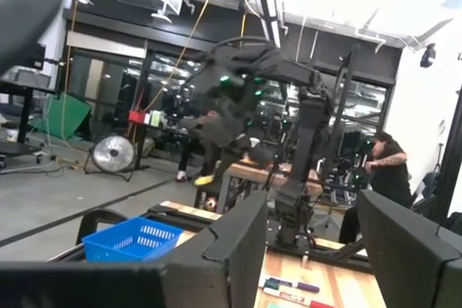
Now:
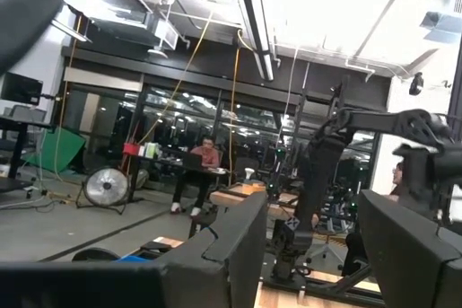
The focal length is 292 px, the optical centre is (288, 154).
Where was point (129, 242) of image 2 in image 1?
[137, 206]
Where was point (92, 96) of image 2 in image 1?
[96, 62]
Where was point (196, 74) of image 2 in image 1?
[201, 41]
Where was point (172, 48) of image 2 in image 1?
[176, 12]
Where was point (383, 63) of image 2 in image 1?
[395, 33]
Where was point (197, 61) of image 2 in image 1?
[202, 27]
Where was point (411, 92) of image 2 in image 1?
[422, 65]
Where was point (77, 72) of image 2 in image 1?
[80, 36]
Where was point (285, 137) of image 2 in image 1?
[291, 109]
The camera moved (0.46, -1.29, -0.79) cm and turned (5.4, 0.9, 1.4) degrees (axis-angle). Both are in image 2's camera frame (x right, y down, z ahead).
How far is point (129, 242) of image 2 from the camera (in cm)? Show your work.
Match in image 1: (137, 206)
Lens distortion: small
With the camera's turn undone = (137, 206) rotated by (-5.4, -0.9, -1.4) degrees = (129, 239)
Disparity in y = 239 - 242 = -3 px, too small to triangulate
Estimated depth: about 289.6 cm
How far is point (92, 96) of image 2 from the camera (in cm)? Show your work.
Match in image 1: (96, 62)
Lens distortion: small
With the camera's turn undone = (96, 62) rotated by (-5.4, -0.9, -1.4) degrees = (92, 95)
Disparity in y = 95 - 96 = -1 px, too small to triangulate
Estimated depth: about 463.6 cm
